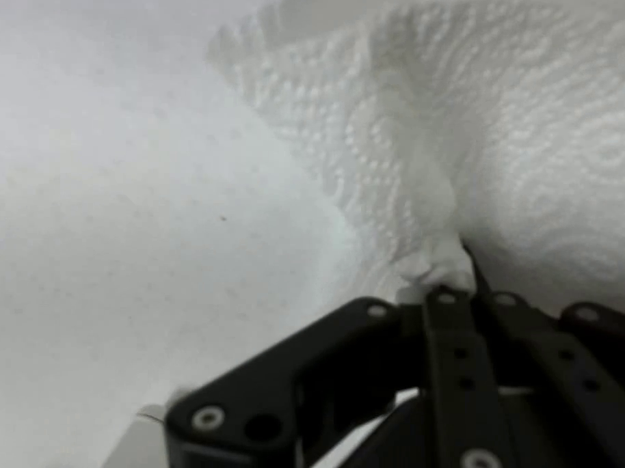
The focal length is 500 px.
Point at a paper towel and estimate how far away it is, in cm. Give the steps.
Position in the image: (524, 125)
Edge pixels: (487, 267), (553, 5)
Size in pixels = √((553 - 487)² + (267 - 5)²) = 270 px
True size ≈ 8.0 cm
Depth = focal length · true size / size in pixels = 500 · 8.0 / 270 = 14.8 cm
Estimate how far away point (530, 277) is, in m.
0.164
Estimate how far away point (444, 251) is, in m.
0.156
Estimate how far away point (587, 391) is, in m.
0.088
